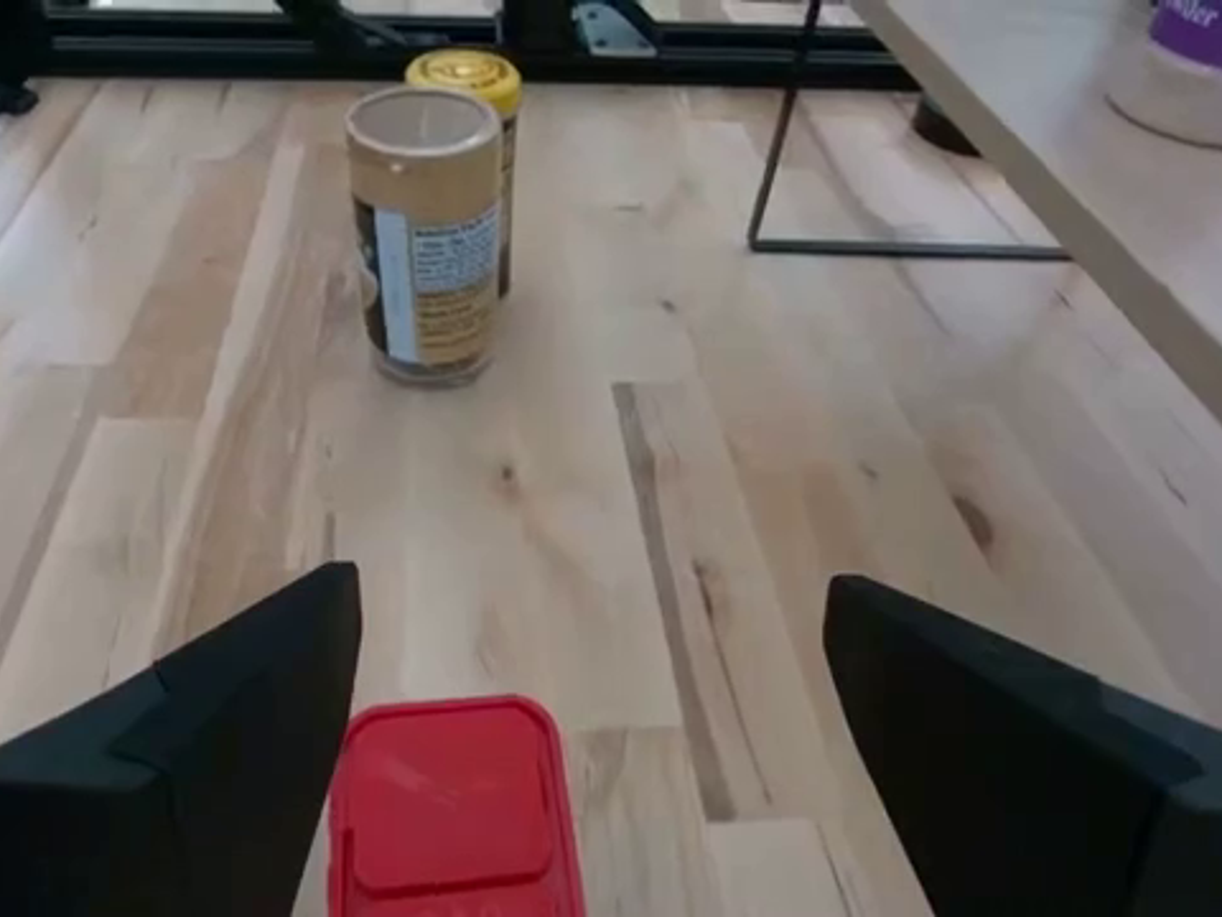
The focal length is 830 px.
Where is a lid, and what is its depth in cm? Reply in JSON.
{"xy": [456, 67], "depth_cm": 34.3}
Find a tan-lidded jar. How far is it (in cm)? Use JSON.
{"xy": [423, 131], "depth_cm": 30.8}
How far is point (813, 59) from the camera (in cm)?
60.9
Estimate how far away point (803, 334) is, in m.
0.409
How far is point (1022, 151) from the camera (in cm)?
23.5
